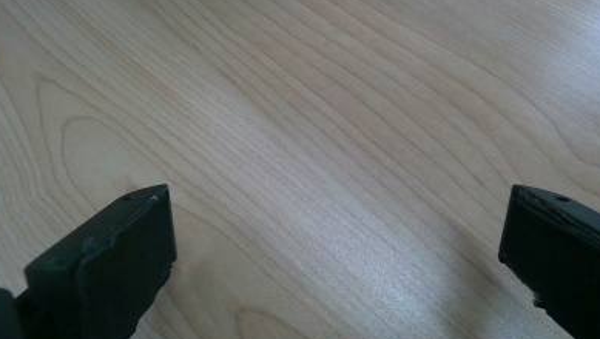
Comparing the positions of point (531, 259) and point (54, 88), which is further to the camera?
point (54, 88)

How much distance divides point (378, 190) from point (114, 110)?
106 millimetres

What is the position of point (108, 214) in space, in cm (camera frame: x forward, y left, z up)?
(7.1, 4.0, -1.0)

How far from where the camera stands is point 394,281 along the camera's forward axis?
10.1cm

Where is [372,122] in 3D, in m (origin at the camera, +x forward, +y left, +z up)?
(0.128, -0.028, 0.018)

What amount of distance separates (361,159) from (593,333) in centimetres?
7.7

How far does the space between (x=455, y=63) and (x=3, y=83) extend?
0.189 metres

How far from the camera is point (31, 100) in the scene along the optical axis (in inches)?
5.38

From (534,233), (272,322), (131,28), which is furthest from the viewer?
(131,28)

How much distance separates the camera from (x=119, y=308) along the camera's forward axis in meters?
0.065

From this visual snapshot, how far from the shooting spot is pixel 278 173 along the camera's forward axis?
0.119 metres

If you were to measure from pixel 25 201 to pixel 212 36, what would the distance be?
9.7 centimetres

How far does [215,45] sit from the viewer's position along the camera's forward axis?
0.489 feet

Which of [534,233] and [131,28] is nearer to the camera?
[534,233]

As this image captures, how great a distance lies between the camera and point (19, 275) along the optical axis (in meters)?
0.104

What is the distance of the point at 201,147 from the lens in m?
0.125

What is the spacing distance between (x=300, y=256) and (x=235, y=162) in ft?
0.135

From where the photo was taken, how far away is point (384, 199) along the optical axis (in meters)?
0.113

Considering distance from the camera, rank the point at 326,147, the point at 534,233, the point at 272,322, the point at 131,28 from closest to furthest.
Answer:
the point at 534,233, the point at 272,322, the point at 326,147, the point at 131,28

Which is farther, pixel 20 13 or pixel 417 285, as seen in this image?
pixel 20 13

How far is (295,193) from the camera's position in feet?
0.378

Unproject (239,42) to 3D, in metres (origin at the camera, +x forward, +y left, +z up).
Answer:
(0.150, 0.026, 0.056)

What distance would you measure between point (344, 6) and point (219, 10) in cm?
5.9
